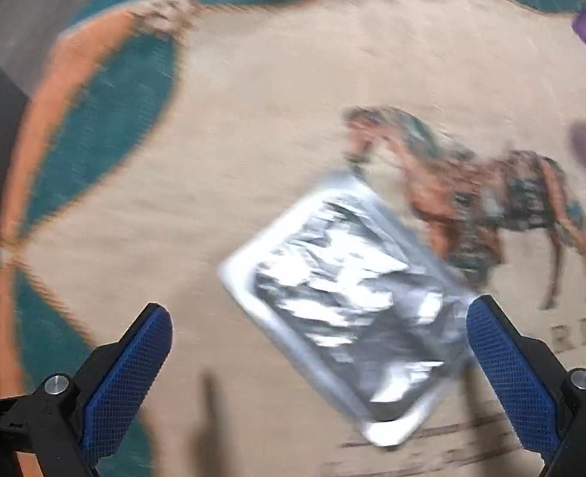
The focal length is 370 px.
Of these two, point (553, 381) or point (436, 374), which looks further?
point (436, 374)

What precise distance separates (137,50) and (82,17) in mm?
83

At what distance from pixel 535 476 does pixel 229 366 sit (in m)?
0.141

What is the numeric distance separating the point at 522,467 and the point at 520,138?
0.157m

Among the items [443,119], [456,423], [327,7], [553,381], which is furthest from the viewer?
[327,7]

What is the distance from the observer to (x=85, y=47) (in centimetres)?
19.0

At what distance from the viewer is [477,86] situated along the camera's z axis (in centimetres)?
16.5

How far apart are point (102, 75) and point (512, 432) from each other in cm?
28.0

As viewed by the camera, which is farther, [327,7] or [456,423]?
[327,7]

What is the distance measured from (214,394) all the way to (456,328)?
0.099m

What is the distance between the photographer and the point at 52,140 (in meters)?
0.177

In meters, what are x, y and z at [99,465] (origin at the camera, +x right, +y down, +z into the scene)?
(-0.089, 0.105, 0.128)

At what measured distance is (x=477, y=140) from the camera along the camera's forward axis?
6.20 inches

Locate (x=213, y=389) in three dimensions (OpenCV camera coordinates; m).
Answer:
(-0.033, 0.061, 0.137)

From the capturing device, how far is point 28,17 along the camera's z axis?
61.1 cm

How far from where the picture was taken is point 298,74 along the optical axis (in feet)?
0.578

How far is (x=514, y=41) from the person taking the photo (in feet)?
0.552

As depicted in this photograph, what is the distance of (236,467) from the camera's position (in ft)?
0.418

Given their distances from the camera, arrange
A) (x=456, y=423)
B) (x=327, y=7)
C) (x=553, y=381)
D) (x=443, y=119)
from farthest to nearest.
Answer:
1. (x=327, y=7)
2. (x=443, y=119)
3. (x=456, y=423)
4. (x=553, y=381)

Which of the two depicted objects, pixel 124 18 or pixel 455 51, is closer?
pixel 455 51

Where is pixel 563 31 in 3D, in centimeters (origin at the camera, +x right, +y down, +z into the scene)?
(17.7, -13.2, 16.5)

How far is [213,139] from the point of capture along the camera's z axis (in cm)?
17.0

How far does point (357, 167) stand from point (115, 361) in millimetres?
124
